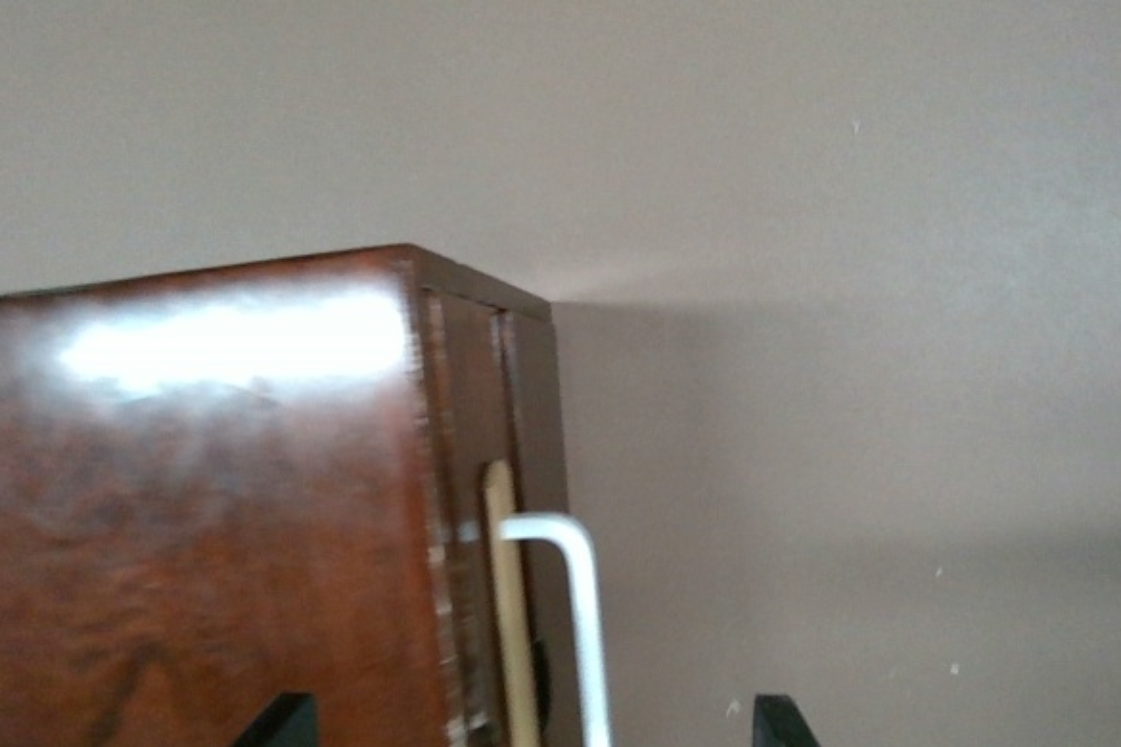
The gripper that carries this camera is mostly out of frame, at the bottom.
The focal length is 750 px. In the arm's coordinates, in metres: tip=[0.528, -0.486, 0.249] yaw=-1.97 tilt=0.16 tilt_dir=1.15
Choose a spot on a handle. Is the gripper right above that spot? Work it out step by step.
Handle: pixel (564, 531)
Going straight down, the gripper lands at: (597, 601)
Gap right in the image ≈ -0.012 m
Gap up in the image ≈ 0.025 m
Image right, in the arm's axes = (cos(yaw), sin(yaw)) = (cos(-1.97), sin(-1.97)) = (-0.389, -0.921)
Image up, in the arm's axes = (-sin(yaw), cos(yaw)) = (0.921, -0.389)
Move = gap right × image right + gap up × image up = -0.012 × (-0.389, -0.921) + 0.025 × (0.921, -0.389) = (0.028, 0.001) m
New position = tip + move = (0.528, -0.486) + (0.028, 0.001) = (0.556, -0.485) m
Distance to move = √(0.028² + 0.001²) = 0.028 m
Lined up (within 0.02 m)? 0.028 ≥ 0.02, so no
